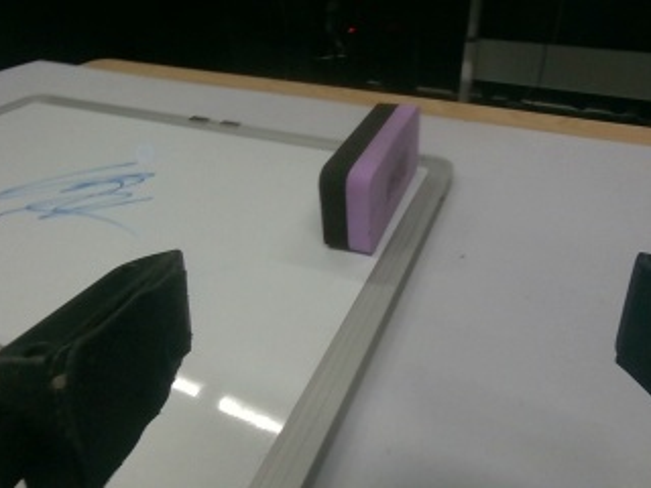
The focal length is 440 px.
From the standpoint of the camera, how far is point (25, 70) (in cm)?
61.5

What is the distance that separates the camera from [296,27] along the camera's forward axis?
177.8cm

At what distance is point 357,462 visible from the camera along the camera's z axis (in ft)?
0.549

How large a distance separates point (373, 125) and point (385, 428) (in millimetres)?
173

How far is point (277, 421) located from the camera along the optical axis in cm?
17.6

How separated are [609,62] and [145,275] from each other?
1.803m

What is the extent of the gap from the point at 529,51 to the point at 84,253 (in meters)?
1.696

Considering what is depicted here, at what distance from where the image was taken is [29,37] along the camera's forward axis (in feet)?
3.242

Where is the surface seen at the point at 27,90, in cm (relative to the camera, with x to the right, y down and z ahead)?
(-34.8, -18.0, 54.1)

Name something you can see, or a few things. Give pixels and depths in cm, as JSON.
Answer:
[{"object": "eraser", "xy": [371, 177], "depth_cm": 22.0}]

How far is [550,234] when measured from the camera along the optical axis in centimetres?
26.8

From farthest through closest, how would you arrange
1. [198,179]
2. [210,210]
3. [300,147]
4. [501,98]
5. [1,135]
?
[501,98] → [1,135] → [300,147] → [198,179] → [210,210]

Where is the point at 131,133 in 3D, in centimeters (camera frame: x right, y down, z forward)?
(-16.9, -9.7, 39.8)

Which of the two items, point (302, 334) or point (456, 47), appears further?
point (456, 47)

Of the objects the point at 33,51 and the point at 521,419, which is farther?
the point at 33,51

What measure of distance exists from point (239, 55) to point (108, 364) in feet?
6.076

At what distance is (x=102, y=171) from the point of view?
0.345m

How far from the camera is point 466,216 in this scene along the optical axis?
0.946 feet
